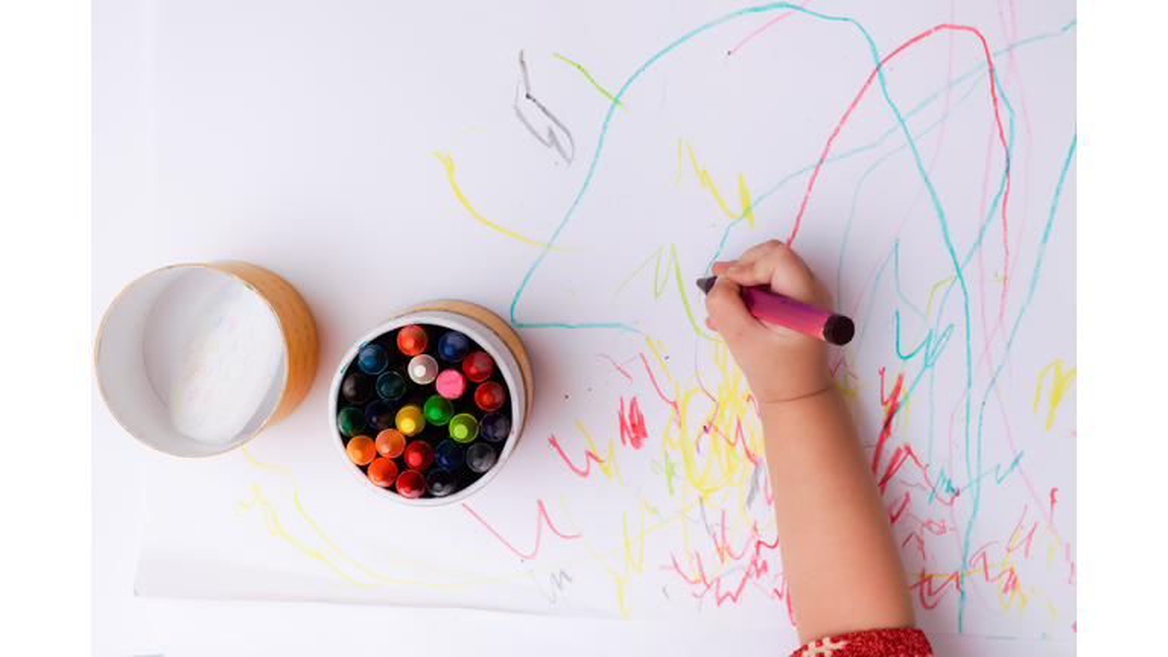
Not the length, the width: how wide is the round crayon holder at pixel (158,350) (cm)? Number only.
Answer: 11.6
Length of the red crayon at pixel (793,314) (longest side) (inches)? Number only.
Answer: 3.3
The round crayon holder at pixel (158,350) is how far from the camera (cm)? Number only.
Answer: 43.2
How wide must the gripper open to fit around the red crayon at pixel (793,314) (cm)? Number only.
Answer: 1.4
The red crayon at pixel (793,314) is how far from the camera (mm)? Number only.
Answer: 365
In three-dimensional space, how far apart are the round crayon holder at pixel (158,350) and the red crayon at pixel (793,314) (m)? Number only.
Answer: 0.376
